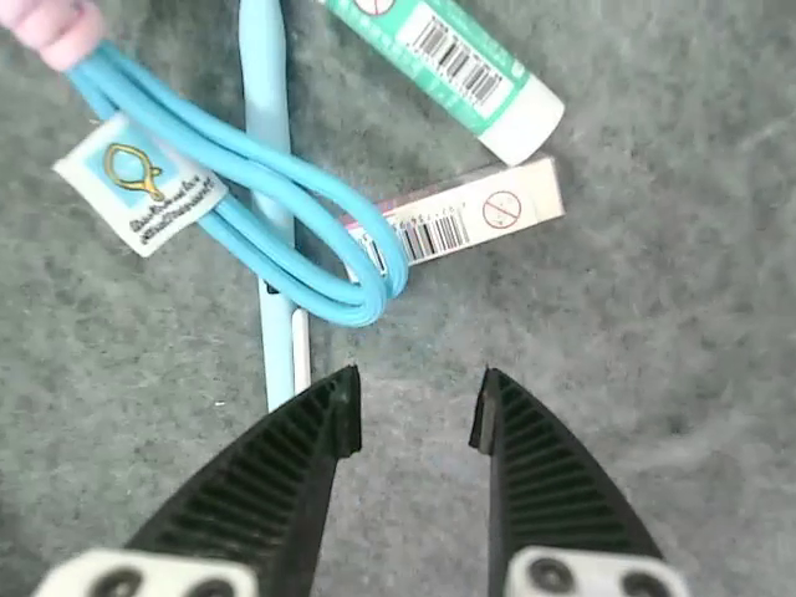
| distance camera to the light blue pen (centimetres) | 13.6 |
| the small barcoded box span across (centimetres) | 1.7 |
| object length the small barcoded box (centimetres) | 4.3 |
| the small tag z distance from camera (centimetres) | 13.6 |
